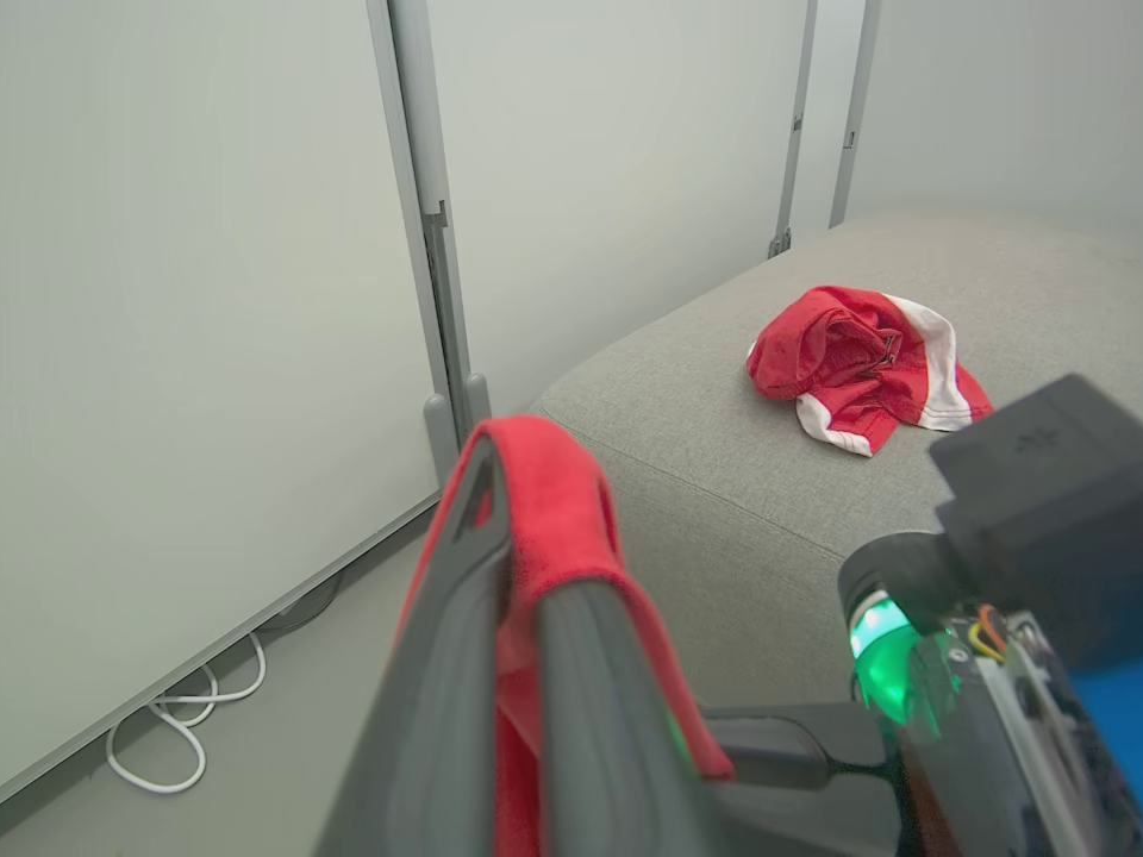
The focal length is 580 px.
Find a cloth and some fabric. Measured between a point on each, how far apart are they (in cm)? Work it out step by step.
Cloth: pixel (855, 352), depth ≈ 48.4 cm
Fabric: pixel (1067, 301), depth ≈ 65.1 cm
Offset in the image plane ≈ 35.9 cm
Depth offset = 65.1 − 48.4 = 16.7 cm
Straight-line distance = √(offset in the image plane² + depth offset²) = √(35.9² + 16.7²) = 39.6 cm
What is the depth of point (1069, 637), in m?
0.077
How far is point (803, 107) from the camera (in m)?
1.296
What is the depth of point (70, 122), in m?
0.458
